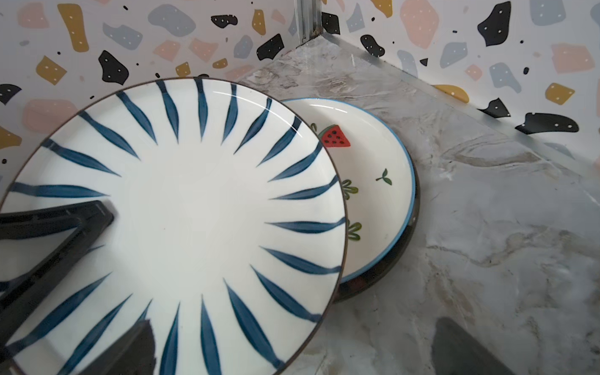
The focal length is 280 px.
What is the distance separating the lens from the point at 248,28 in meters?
0.455

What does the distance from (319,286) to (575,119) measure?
0.329 m

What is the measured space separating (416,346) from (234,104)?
0.719 feet

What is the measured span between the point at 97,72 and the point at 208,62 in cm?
15.4

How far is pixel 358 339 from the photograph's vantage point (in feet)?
0.724

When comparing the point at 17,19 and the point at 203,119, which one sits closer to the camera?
the point at 203,119

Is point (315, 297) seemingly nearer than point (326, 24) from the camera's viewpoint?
Yes

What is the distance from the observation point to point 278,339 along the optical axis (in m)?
0.159

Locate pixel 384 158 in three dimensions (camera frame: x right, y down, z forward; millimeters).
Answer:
(81, -27, 275)

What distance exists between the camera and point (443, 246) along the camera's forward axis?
0.255 m

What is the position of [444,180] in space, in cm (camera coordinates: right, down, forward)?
(14.7, -0.8, 29.3)

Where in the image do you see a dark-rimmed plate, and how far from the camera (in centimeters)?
[380, 269], 21.9 centimeters

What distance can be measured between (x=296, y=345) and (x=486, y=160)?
0.269m

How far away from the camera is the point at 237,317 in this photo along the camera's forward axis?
0.167m

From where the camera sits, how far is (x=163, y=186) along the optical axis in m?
0.196

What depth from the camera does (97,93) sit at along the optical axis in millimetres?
371

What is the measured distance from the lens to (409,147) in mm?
319

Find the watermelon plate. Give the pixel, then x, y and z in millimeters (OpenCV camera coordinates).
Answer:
[374, 191], at (67, 3, 262)

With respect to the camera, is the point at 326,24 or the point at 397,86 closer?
the point at 397,86
